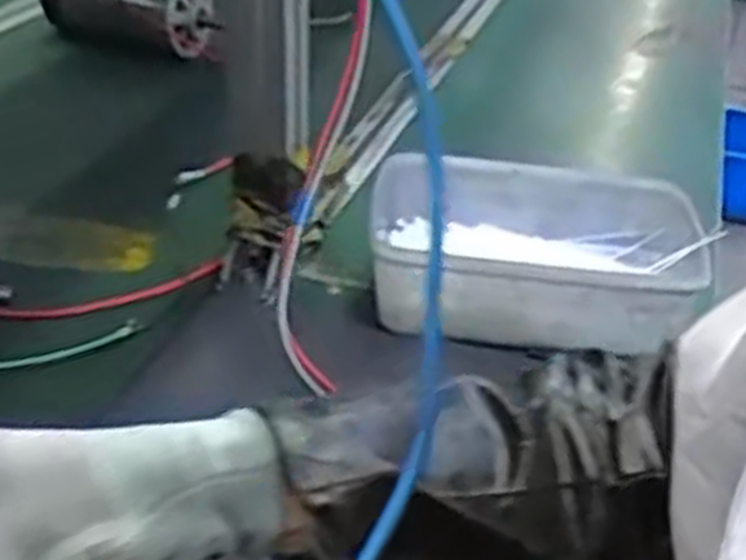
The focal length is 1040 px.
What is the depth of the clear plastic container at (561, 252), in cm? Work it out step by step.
Endpoints: (369, 237), (712, 278)
Actual size ~ 24.0 cm
Size in pixels = sqrt((712 - 369)**2 + (278 - 237)**2) = 345 px
Distance = focal length * actual size / size in pixels = 1040 * 24.0 / 345 = 72.3 cm
